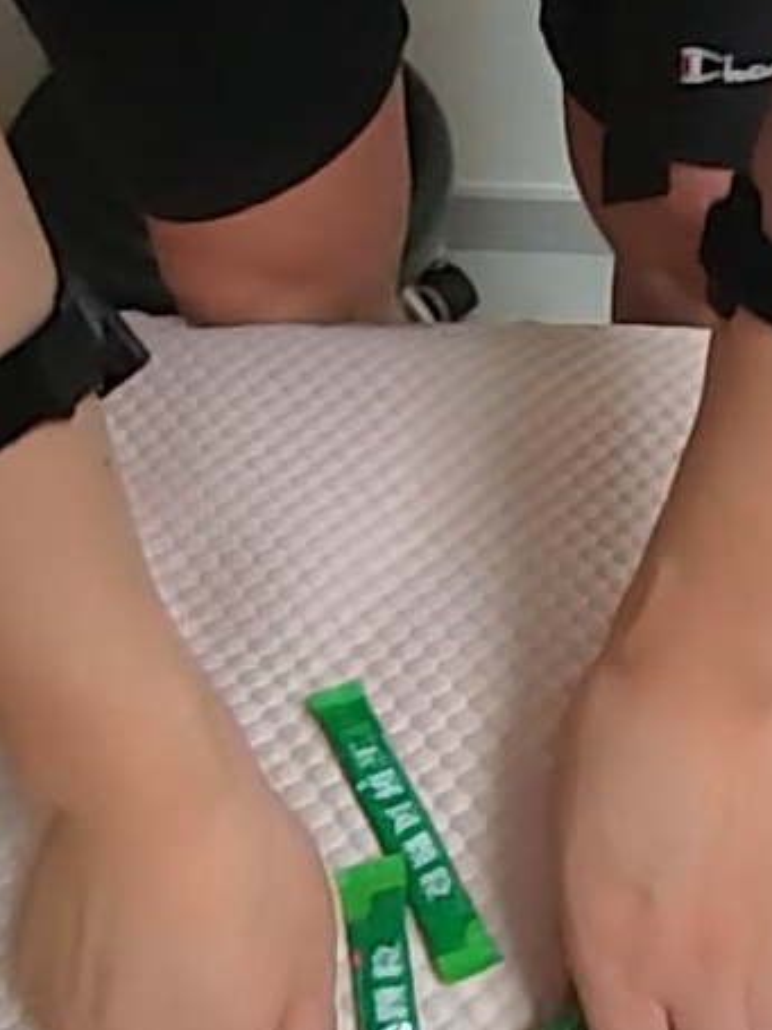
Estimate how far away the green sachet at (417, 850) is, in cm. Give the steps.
Edges: (329, 688), (474, 975)
Real span: about 11.5 cm
Span in the image = sqrt((474 - 329)^2 + (975 - 688)^2) = 322 px
Focal length: about 1390 px
Depth = focal length * real span / span in the image = 1390 * 11.5 / 322 = 49.6 cm
